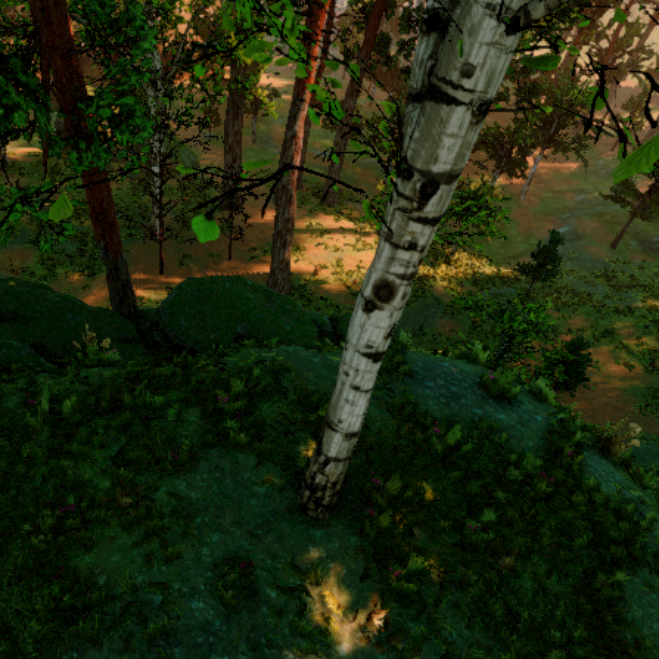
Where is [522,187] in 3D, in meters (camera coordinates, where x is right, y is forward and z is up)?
(16.25, 43.41, 11.96)

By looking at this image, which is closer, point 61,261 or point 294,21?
point 294,21

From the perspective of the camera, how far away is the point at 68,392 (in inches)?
255

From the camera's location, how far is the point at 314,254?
1073 inches

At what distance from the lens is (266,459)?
251 inches

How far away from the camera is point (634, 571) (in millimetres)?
6789

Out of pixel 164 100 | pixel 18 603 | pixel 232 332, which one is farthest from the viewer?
pixel 164 100

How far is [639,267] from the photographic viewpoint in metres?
32.5

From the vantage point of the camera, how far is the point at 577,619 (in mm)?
5860

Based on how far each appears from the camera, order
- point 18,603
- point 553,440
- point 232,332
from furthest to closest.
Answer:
point 232,332
point 553,440
point 18,603

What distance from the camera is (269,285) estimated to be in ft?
79.5

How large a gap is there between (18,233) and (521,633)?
88.7ft

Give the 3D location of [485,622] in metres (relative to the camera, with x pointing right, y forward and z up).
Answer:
(1.78, 5.45, -3.41)

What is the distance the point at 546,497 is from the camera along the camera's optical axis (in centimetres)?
716

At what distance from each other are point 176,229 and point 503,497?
975 inches

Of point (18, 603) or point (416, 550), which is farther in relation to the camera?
point (416, 550)

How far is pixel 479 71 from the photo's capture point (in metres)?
2.95

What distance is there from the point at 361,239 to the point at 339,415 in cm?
2540

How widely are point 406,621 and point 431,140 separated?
4.93 metres

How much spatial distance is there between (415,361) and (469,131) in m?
6.14

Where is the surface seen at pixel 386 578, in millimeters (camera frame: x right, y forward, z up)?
(656, 5487, -2959)

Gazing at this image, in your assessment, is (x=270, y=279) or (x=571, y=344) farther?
(x=270, y=279)

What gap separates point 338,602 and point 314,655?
0.61 meters
